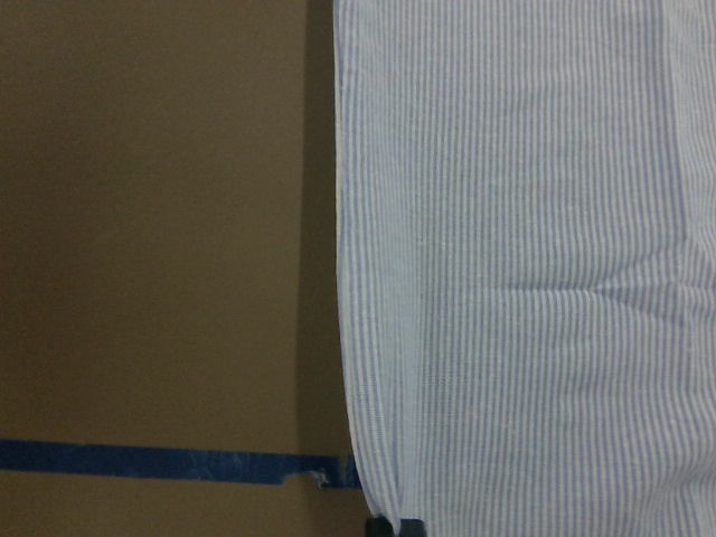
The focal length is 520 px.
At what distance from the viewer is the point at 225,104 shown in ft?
0.694

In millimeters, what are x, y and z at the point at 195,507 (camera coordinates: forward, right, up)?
(188, -59, -85)

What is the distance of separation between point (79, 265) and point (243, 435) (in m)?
0.090

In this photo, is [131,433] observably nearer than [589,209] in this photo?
Yes

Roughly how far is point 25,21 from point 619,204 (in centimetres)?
25.7

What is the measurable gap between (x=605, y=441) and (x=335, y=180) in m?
0.146

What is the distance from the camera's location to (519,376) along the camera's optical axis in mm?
202

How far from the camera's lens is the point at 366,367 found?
0.580ft

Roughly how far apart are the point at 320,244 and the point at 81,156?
0.102m

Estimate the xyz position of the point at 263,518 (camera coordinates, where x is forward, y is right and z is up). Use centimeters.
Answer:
(18.9, -3.4, -9.0)

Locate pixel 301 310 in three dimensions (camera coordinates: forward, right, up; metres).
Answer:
(0.200, -0.022, -0.015)

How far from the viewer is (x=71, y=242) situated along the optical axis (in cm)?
20.1

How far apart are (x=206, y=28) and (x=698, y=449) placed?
256 mm

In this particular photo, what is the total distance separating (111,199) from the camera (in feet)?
0.670

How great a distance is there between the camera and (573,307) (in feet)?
0.678

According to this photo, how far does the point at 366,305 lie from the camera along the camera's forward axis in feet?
0.601

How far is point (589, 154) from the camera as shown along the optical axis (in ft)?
0.712

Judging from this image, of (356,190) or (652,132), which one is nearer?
(356,190)

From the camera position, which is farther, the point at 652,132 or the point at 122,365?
the point at 652,132

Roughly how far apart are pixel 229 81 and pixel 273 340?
4.23 inches

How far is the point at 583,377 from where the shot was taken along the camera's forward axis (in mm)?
203
